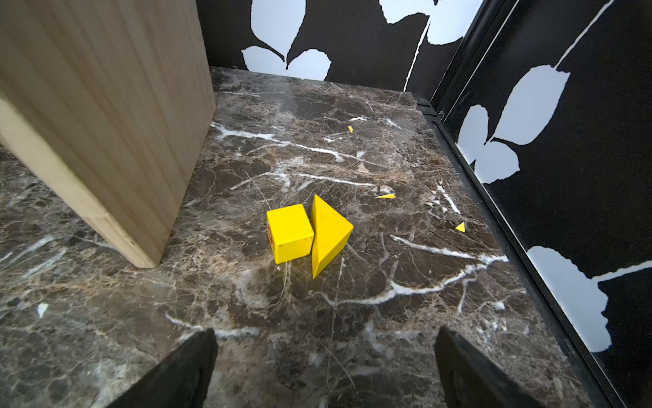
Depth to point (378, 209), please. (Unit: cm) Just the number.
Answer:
23.2
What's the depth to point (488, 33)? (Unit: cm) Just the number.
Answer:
34.9
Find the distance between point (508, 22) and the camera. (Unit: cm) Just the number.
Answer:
33.1
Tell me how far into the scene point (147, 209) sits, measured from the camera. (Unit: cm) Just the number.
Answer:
14.9
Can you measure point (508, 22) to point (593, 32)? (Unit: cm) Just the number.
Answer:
12.1
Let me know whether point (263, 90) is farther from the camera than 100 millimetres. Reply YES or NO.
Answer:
YES
